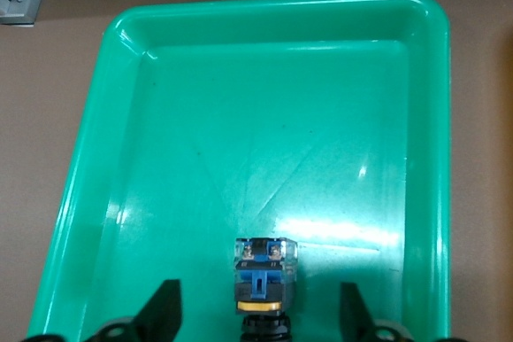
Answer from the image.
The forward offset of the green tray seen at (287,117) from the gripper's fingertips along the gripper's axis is 9 centimeters.
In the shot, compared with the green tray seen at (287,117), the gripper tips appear lower.
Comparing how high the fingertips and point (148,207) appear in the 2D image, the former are lower.
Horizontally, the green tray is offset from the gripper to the right.
